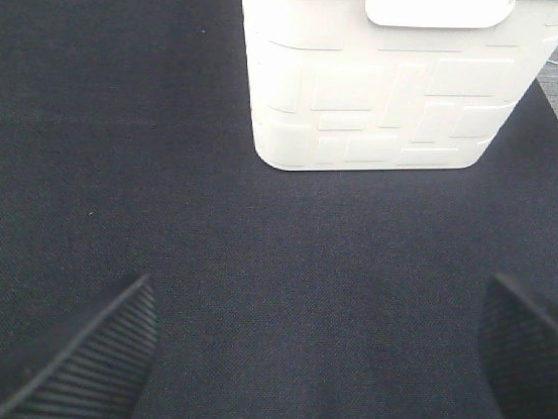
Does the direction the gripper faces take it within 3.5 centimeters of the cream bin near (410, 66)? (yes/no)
No
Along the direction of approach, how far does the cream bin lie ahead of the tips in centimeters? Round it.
Estimated 25 centimeters.
